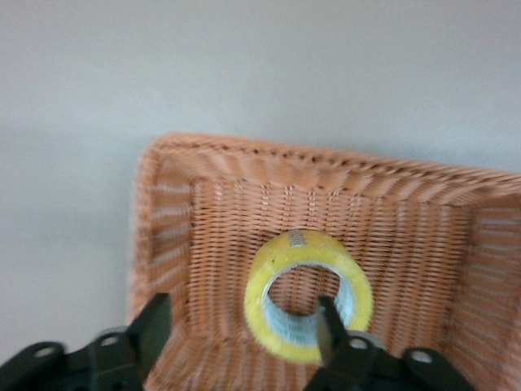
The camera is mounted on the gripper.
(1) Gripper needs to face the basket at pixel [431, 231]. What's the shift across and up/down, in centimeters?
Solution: 17.8 cm to the right; 1.7 cm up
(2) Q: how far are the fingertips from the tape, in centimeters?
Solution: 14.4 cm
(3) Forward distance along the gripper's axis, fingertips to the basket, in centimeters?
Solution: 15.0 cm
